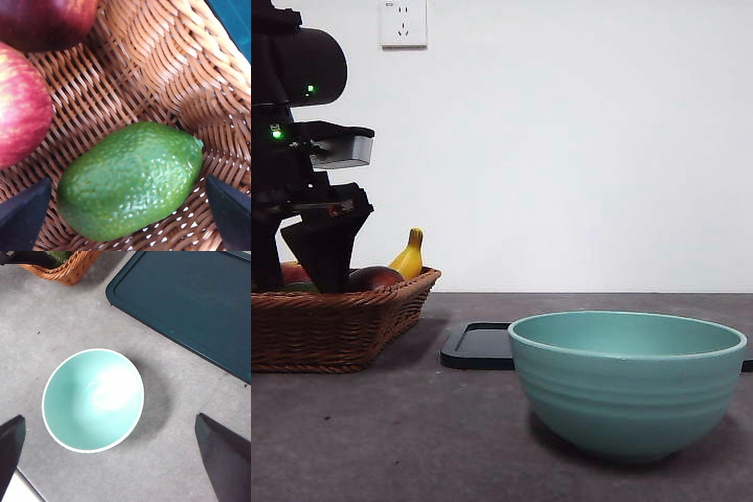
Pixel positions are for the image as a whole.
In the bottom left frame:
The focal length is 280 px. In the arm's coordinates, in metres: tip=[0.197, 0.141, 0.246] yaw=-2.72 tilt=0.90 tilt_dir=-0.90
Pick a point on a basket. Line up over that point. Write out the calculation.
Basket: at (81, 258)
Spot straight below the gripper: (166, 475)
Offset right in the picture ≈ -0.089 m
Offset up in the picture ≈ 0.279 m
Picture right, in the arm's axes = (cos(yaw), sin(yaw)) = (cos(-2.72), sin(-2.72)) = (-0.912, -0.409)
Picture up, in the arm's axes = (-sin(yaw), cos(yaw)) = (0.409, -0.912)
Move = offset right × picture right + offset up × picture up = -0.089 × (-0.912, -0.409) + 0.279 × (0.409, -0.912) = (0.195, -0.218) m
Target = tip + move = (0.197, 0.141) + (0.195, -0.218) = (0.392, -0.077) m
Length of the move = √(0.195² + (-0.218)²) = 0.292 m
Lined up to begin with (within 0.02 m)? 0.292 ≥ 0.02, so no
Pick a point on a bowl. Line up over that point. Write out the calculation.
Bowl: at (93, 400)
Spot straight below the gripper: (166, 475)
Offset right in the picture ≈ -0.087 m
Offset up in the picture ≈ 0.093 m
Picture right, in the arm's axes = (cos(yaw), sin(yaw)) = (cos(-2.72), sin(-2.72)) = (-0.912, -0.409)
Picture up, in the arm's axes = (-sin(yaw), cos(yaw)) = (0.409, -0.912)
Move = offset right × picture right + offset up × picture up = -0.087 × (-0.912, -0.409) + 0.093 × (0.409, -0.912) = (0.117, -0.049) m
Target = tip + move = (0.197, 0.141) + (0.117, -0.049) = (0.314, 0.092) m
Length of the move = √(0.117² + (-0.049)²) = 0.127 m
Lined up to begin with (within 0.02 m)? 0.127 ≥ 0.02, so no
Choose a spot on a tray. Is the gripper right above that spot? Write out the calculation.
Tray: at (211, 301)
Spot straight below the gripper: (166, 475)
Offset right in the picture ≈ 0.080 m
Offset up in the picture ≈ 0.216 m
Picture right, in the arm's axes = (cos(yaw), sin(yaw)) = (cos(-2.72), sin(-2.72)) = (-0.912, -0.409)
Picture up, in the arm's axes = (-sin(yaw), cos(yaw)) = (0.409, -0.912)
Move = offset right × picture right + offset up × picture up = 0.080 × (-0.912, -0.409) + 0.216 × (0.409, -0.912) = (0.015, -0.230) m
Target = tip + move = (0.197, 0.141) + (0.015, -0.230) = (0.212, -0.089) m
Length of the move = √(0.015² + (-0.230)²) = 0.230 m
Lined up (within 0.02 m)? 0.230 ≥ 0.02, so no
